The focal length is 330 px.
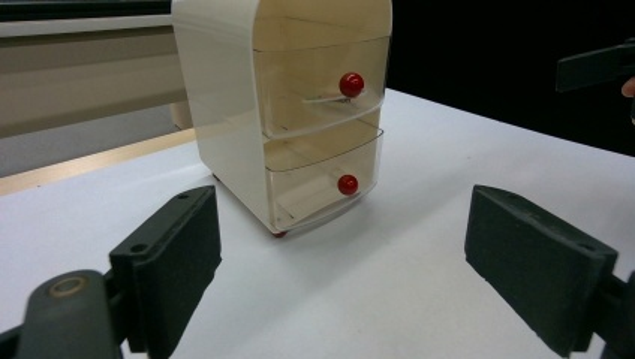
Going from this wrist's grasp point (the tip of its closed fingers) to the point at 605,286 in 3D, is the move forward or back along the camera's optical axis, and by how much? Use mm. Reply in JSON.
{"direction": "back", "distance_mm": 48}

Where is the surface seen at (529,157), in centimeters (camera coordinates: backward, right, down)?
(-43.1, 28.3, -2.9)

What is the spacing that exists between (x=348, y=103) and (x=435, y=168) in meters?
0.21

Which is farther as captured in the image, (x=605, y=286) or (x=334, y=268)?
(x=334, y=268)

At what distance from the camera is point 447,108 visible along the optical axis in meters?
0.59

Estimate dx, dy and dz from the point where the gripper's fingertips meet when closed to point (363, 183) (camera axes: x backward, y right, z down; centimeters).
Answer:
(-19.9, 3.4, -0.4)

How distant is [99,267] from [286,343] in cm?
17.1

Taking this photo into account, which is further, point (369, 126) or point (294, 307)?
point (369, 126)

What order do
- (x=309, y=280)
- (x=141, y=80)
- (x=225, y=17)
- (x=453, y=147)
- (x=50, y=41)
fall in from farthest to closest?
(x=141, y=80)
(x=50, y=41)
(x=453, y=147)
(x=309, y=280)
(x=225, y=17)

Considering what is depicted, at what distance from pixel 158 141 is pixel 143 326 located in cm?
50.0

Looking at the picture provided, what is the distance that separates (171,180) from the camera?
37.8 cm

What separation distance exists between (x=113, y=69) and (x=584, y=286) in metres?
1.62

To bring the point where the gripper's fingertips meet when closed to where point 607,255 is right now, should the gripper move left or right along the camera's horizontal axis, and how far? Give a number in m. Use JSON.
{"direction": "right", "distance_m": 0.048}

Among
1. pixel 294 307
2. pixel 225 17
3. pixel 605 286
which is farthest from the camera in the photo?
pixel 294 307

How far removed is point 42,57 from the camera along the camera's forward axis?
117.7 cm

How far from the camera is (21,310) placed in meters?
0.23

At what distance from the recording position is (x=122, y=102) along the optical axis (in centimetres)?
140.6

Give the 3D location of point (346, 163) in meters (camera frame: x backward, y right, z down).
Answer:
(-0.278, 0.025, -0.014)

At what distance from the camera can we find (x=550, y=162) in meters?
0.42

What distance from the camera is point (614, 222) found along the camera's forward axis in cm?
31.9

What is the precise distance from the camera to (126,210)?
0.33 m

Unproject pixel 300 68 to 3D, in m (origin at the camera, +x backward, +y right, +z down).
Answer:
(-0.213, -0.011, -0.073)

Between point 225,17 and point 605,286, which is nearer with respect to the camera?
point 605,286

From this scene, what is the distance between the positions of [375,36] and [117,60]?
1410mm

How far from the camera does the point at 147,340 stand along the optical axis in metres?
0.06

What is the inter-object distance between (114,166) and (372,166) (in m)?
0.32

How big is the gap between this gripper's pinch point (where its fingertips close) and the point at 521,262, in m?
0.06
